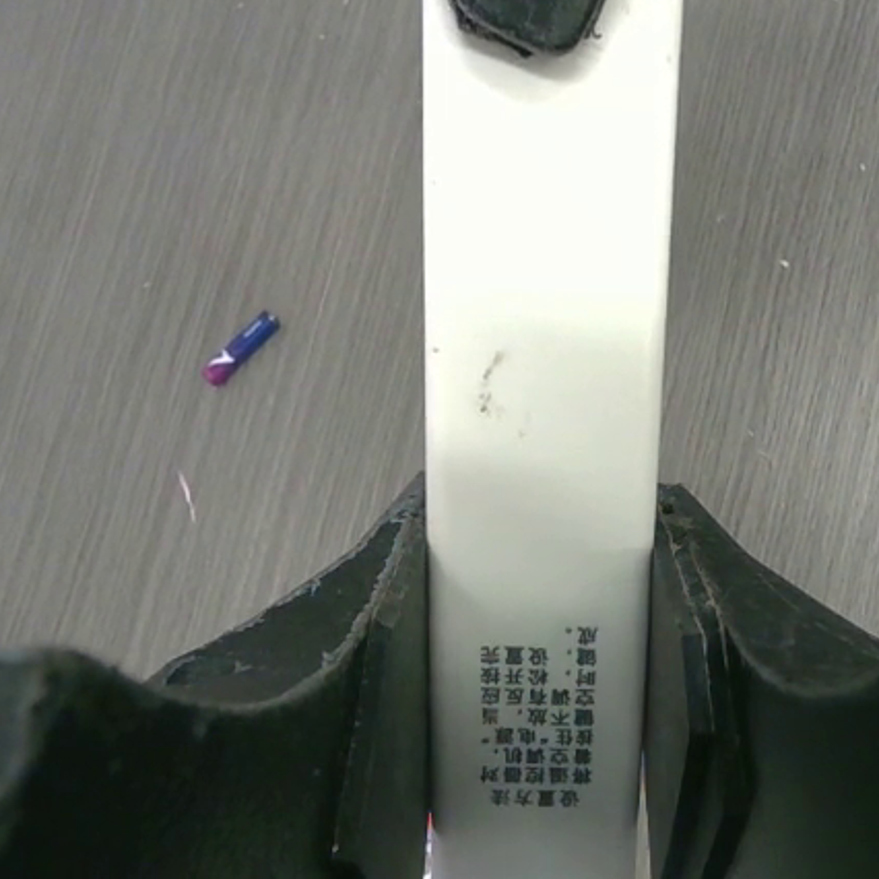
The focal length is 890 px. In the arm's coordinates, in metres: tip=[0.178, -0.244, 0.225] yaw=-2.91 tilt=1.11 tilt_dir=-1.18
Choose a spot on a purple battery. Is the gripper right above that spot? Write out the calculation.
Purple battery: at (265, 322)
Where the gripper would land: (552, 496)
Error right in the image: about -0.209 m
Error up in the image: about 0.106 m
Image right, in the arm's axes = (cos(yaw), sin(yaw)) = (cos(-2.91), sin(-2.91)) = (-0.973, -0.230)
Image up, in the arm's axes = (-sin(yaw), cos(yaw)) = (0.230, -0.973)
Move = error right * image right + error up * image up = -0.209 * (-0.973, -0.230) + 0.106 * (0.230, -0.973) = (0.228, -0.055) m
New position = tip + move = (0.178, -0.244) + (0.228, -0.055) = (0.406, -0.299) m
Length of the move = sqrt(0.228^2 + (-0.055)^2) = 0.235 m
Lined up (within 0.02 m)? 0.235 >= 0.02, so no
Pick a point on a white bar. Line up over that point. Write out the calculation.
White bar: at (549, 131)
Where the gripper would land: (552, 496)
Error right in the image: about 0.018 m
Error up in the image: about 0.035 m
Image right, in the arm's axes = (cos(yaw), sin(yaw)) = (cos(-2.91), sin(-2.91)) = (-0.973, -0.230)
Image up, in the arm's axes = (-sin(yaw), cos(yaw)) = (0.230, -0.973)
Move = error right * image right + error up * image up = 0.018 * (-0.973, -0.230) + 0.035 * (0.230, -0.973) = (-0.009, -0.038) m
New position = tip + move = (0.178, -0.244) + (-0.009, -0.038) = (0.169, -0.282) m
Length of the move = sqrt((-0.009)^2 + (-0.038)^2) = 0.039 m
Lined up before moving (within 0.02 m)? 0.039 >= 0.02, so no
